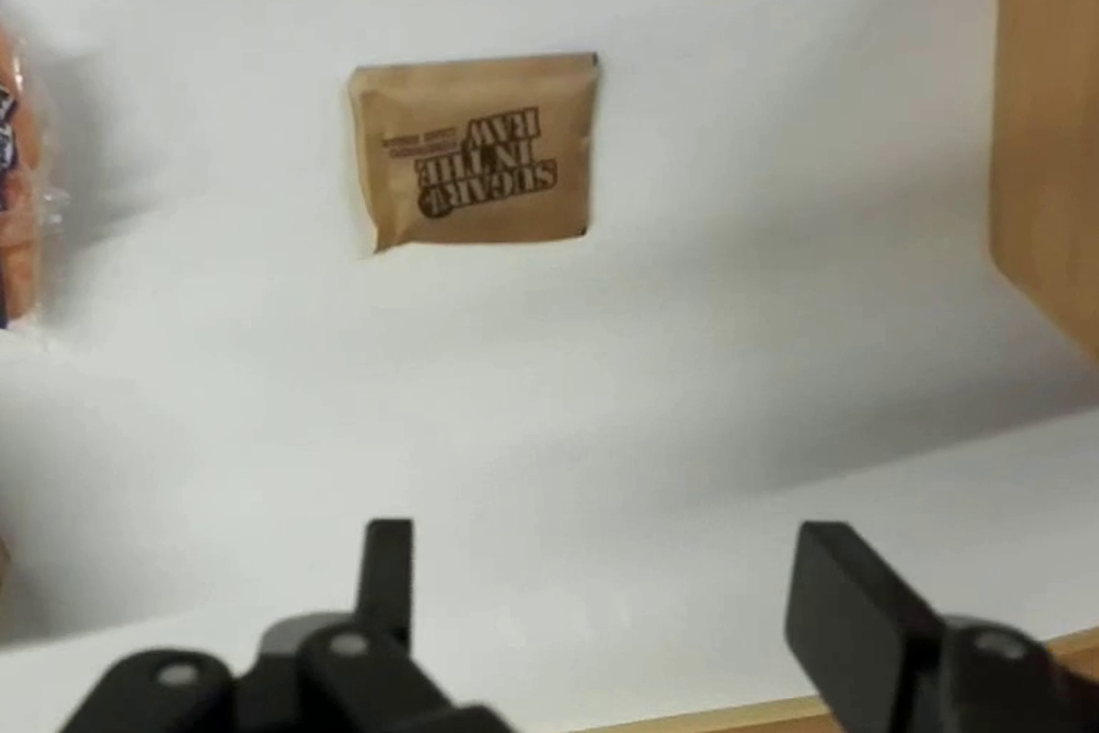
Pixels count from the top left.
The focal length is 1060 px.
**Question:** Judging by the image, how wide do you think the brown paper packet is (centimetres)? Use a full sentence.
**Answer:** The width across the brown paper packet works out to 6.4 cm.

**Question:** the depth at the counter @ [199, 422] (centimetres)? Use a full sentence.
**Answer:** In this image, the depth of the counter is roughly 34.1 cm.

